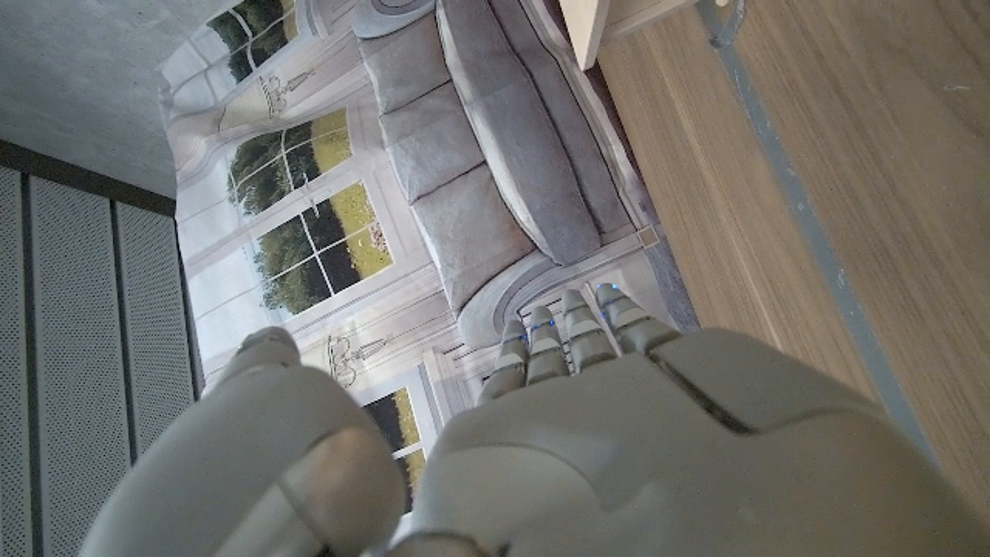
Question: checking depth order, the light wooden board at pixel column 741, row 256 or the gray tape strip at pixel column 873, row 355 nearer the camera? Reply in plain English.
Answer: Pretty sure it's the gray tape strip.

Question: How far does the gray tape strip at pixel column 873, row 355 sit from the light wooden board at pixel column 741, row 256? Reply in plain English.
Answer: About 5.3 inches.

